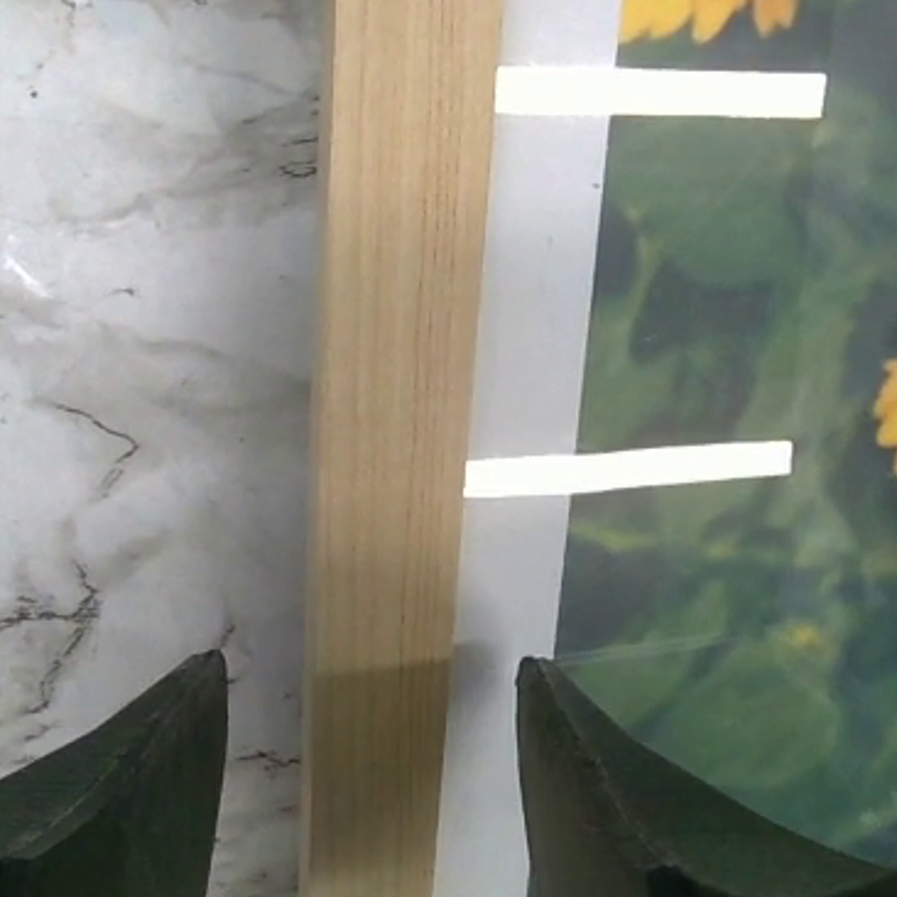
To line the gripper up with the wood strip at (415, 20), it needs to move 0.3 inches to the right.
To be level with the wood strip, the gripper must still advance 2.4 inches.
